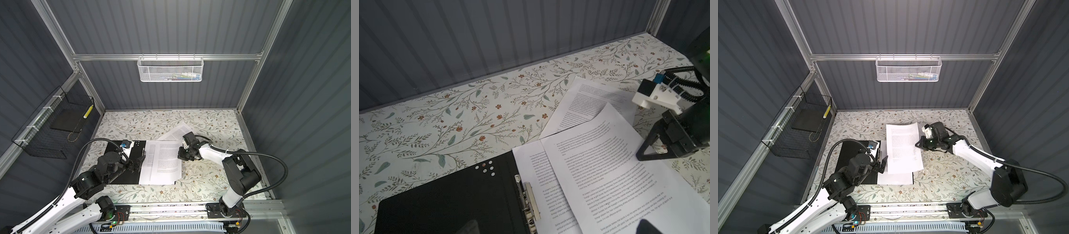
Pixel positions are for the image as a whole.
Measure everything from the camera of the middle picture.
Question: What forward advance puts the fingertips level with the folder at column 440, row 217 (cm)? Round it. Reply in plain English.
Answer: The remaining forward travel before the fingers are even with the folder at column 440, row 217 is 15 cm.

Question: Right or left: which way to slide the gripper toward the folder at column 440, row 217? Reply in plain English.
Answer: The folder at column 440, row 217 is positioned to the gripper's left.

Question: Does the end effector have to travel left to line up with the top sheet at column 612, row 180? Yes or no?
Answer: no

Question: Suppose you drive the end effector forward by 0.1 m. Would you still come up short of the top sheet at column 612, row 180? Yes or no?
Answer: yes

